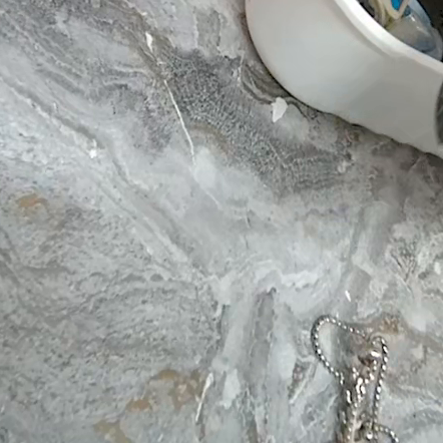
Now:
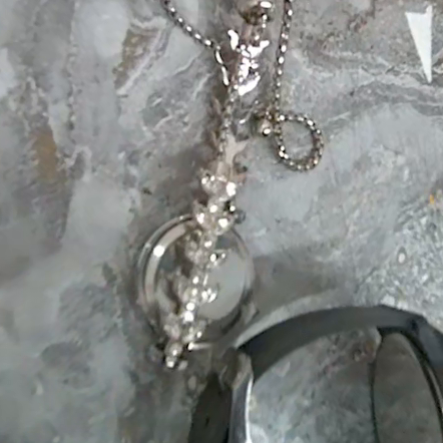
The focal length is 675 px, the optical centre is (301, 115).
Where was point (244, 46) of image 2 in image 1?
[359, 379]
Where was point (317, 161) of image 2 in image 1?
out of view
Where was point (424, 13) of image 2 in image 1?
out of view
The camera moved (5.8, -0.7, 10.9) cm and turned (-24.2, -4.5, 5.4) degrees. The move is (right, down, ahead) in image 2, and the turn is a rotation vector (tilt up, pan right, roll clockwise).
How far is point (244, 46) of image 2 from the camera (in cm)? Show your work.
In image 1: (359, 379)
Lens distortion: small, but non-square pixels can throw off triangulation
Estimated depth ~ 14.8 cm
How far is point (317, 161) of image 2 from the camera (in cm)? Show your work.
In image 1: out of view, so can't triangulate
Estimated depth ~ 16.2 cm
